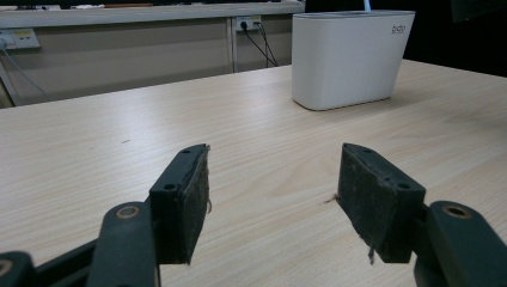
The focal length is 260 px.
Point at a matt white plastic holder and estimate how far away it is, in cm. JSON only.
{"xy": [349, 43], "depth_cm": 30.0}
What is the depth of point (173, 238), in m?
0.07
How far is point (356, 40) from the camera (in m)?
0.30
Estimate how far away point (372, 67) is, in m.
0.33
